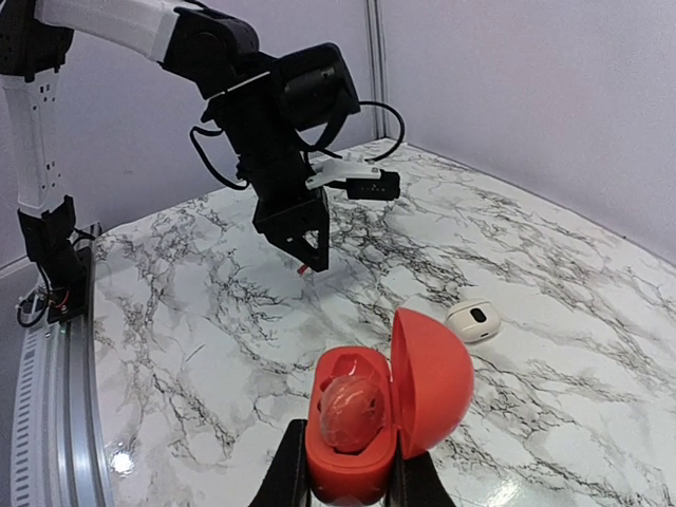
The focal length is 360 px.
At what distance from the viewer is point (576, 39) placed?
0.406 m

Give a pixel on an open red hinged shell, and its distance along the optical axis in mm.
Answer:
(428, 370), 68 mm

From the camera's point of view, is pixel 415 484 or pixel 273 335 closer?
pixel 415 484

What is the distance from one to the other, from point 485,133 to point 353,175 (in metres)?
0.454

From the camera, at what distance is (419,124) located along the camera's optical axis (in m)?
0.808

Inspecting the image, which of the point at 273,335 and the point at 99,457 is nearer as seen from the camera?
the point at 99,457

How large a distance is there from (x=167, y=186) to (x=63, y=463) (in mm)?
597

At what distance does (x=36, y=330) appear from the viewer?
399 mm

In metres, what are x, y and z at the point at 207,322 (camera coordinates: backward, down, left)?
(-0.393, 0.082, 0.138)

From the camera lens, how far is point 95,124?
1.921ft

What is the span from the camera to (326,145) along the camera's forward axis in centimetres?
33.1

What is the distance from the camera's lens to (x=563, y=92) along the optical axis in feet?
1.538

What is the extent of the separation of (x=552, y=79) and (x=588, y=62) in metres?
0.075

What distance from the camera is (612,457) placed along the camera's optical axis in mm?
198

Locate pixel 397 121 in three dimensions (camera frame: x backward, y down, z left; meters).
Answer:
(-0.881, -0.329, -0.176)

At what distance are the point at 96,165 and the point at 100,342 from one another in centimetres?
42.7

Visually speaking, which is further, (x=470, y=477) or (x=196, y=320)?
(x=196, y=320)

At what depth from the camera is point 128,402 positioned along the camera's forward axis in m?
0.301
